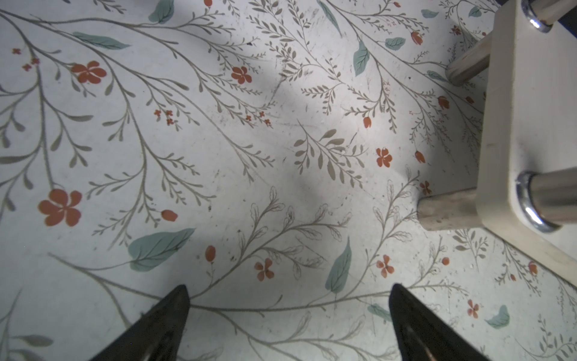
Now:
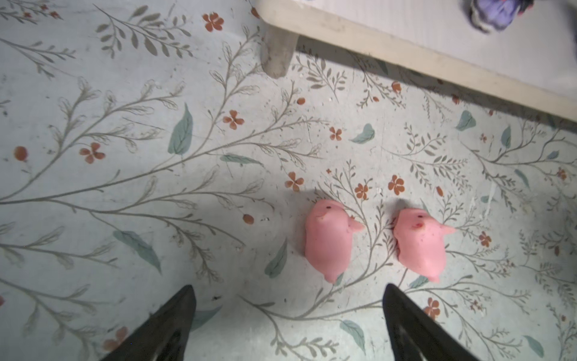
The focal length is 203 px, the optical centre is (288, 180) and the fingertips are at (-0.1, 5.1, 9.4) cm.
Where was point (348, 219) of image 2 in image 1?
out of view
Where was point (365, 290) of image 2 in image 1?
out of view
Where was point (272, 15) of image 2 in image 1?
[499, 227]
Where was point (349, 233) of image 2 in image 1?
out of view
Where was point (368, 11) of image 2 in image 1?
out of view
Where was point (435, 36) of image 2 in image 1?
out of view
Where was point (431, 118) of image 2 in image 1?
[565, 316]
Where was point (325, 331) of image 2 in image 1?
out of view
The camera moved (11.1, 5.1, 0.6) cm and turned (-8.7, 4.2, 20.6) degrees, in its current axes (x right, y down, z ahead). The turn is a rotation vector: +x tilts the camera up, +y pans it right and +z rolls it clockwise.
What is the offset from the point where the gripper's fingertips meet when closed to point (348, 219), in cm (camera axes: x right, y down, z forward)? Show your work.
Same point in image 1: out of view, so can't triangulate
Depth by eye: about 13.1 cm
Right of the camera = (x - centre x) * depth / focal length = (348 - 288) * 13.1 / 203 = 3.9 cm
Down from the camera = (y - centre y) * depth / focal length = (219 - 180) * 13.1 / 203 = 2.5 cm
Offset = (right, down, depth) - fingertips = (3.9, 2.5, 13.1) - (-0.1, 5.1, 9.4) = (4.0, -2.6, 3.7) cm
Would the fingertips close on that exact spot? no
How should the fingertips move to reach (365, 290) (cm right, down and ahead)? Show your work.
Same point in image 1: out of view, so can't triangulate
Depth by eye: about 15.1 cm
Right of the camera: about 5.7 cm
Down from the camera: about 7.7 cm
Offset = (right, down, depth) - fingertips = (5.7, 7.7, 15.1) - (-0.1, 5.1, 9.4) = (5.8, 2.6, 5.7) cm
Would the fingertips close on that exact spot? no
